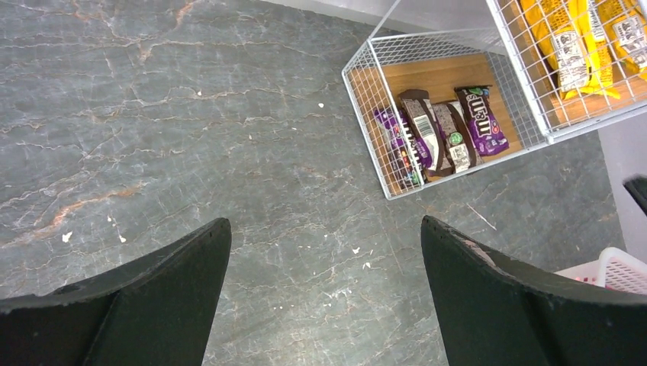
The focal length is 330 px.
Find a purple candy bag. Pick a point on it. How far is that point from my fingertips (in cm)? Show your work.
Where the fingertips would meet: at (324, 225), depth ≈ 14.9 cm
Purple candy bag: at (488, 137), depth ≈ 51.3 cm
Ahead = object depth - fingertip depth = 51.3 - 14.9 = 36.4 cm
Right of the fingertips ≈ 25.2 cm
Down from the fingertips ≈ -9.1 cm
Total distance = √(ahead² + right² + down²) = √(36.4² + 25.2² + (-9.1)²) = 45.2 cm
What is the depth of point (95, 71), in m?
0.360
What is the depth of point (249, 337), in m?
0.362
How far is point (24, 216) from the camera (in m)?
0.311
